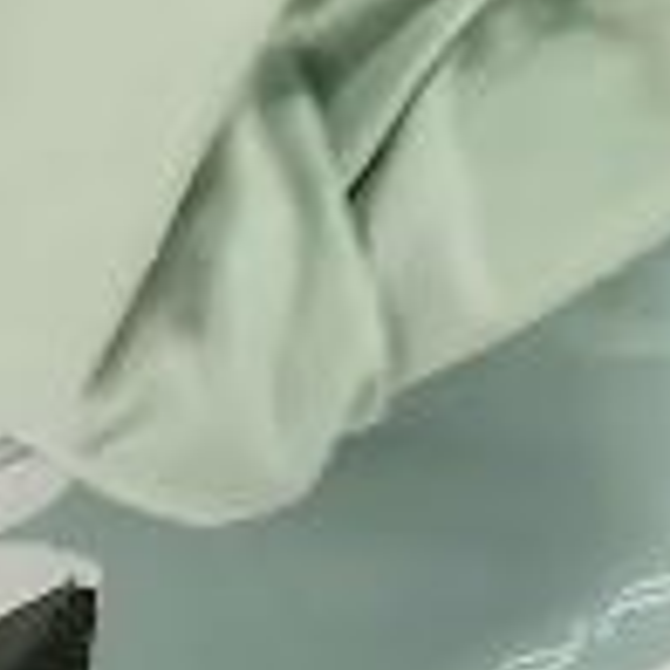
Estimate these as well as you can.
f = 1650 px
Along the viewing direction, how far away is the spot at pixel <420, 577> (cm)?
37.6 cm.
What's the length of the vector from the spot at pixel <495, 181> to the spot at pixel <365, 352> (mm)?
49 mm.
